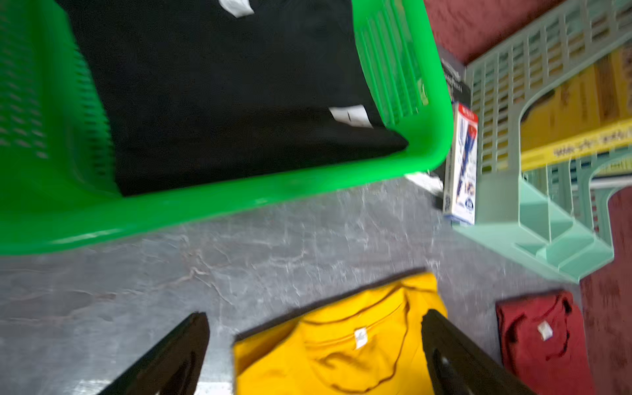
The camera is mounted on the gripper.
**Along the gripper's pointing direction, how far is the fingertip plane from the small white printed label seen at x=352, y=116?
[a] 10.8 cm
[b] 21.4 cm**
b

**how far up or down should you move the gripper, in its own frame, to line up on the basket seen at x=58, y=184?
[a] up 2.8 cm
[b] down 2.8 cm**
a

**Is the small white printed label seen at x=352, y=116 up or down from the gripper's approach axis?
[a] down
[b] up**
b

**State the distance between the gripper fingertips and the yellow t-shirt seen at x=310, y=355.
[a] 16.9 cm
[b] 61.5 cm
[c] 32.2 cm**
a

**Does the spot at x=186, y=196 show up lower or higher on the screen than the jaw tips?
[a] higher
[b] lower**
a

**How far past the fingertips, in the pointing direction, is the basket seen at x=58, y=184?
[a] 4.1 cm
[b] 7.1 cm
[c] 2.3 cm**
b

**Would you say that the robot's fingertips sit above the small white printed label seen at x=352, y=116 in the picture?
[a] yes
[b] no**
b

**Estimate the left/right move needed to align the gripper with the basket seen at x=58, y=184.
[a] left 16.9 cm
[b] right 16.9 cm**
a

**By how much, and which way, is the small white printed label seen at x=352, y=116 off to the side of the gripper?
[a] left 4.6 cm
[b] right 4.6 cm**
b

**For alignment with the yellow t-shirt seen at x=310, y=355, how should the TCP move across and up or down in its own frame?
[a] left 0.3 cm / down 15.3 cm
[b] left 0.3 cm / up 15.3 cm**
a

